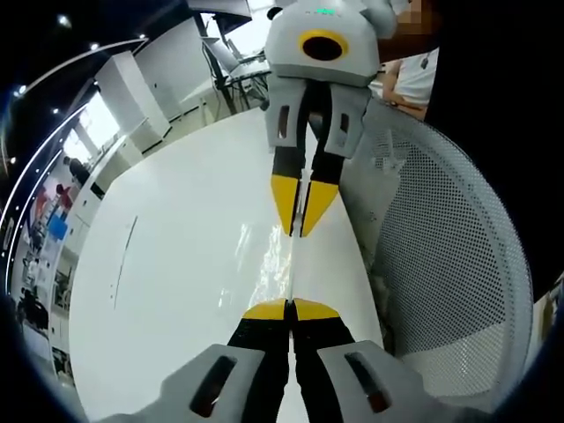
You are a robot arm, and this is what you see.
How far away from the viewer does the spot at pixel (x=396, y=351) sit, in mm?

164 mm from the camera.

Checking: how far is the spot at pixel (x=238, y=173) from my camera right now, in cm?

43.2 cm from the camera.

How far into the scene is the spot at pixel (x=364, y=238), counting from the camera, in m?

About 0.283 m.

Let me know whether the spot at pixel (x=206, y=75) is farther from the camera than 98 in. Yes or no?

yes

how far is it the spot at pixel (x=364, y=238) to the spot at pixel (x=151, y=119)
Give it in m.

About 4.216 m, straight-line.

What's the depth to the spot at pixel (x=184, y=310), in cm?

I'd estimate 25.7 cm.

